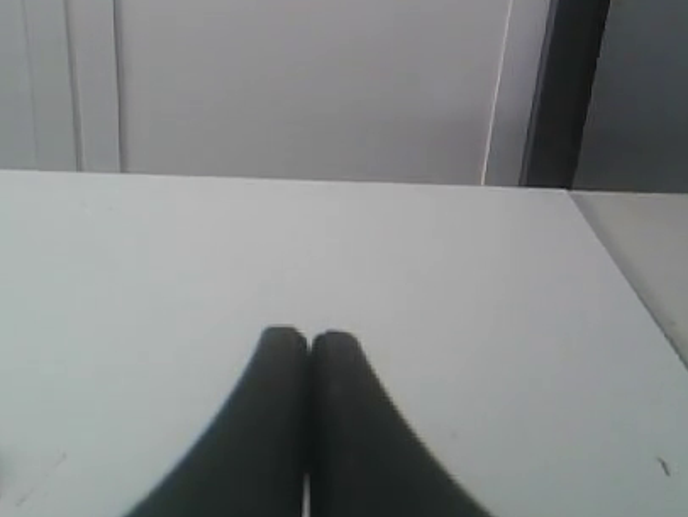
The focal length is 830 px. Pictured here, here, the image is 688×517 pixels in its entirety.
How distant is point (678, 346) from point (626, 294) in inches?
2.44

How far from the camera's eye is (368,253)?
0.680 metres

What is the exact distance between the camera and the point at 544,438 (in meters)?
0.508

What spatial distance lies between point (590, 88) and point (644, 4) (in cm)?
9.4

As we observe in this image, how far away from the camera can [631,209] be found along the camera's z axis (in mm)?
767

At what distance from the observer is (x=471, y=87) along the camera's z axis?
854 mm

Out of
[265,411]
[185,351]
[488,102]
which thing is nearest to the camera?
[265,411]

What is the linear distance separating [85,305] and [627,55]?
1.871 ft

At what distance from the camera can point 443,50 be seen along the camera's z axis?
834mm

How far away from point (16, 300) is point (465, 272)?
338mm

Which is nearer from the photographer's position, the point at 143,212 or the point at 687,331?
the point at 687,331

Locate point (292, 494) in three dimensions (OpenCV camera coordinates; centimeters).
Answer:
(-0.5, 2.1, 8.0)

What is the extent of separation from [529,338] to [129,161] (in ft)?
1.590

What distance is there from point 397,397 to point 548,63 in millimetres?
442

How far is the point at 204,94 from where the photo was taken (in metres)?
0.845

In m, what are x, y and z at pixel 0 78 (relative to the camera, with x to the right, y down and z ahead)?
(-0.349, -0.182, 0.825)

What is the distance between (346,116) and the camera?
863 millimetres

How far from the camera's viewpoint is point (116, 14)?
0.802 metres

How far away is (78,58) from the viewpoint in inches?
32.20

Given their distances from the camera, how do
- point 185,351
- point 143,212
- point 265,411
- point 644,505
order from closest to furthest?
1. point 265,411
2. point 644,505
3. point 185,351
4. point 143,212

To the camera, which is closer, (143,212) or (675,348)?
(675,348)

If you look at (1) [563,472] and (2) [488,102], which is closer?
(1) [563,472]

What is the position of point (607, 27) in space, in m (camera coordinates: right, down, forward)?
(0.258, -0.226, 0.814)
